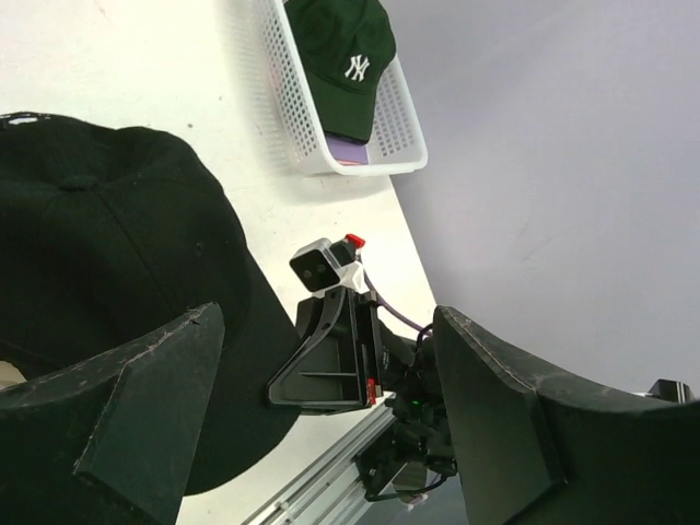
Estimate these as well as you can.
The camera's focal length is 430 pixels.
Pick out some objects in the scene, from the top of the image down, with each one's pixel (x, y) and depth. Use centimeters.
- dark green baseball cap: [345, 47], 61.9 cm
- white plastic basket: [396, 144], 79.8 cm
- black cap: [108, 236], 23.2 cm

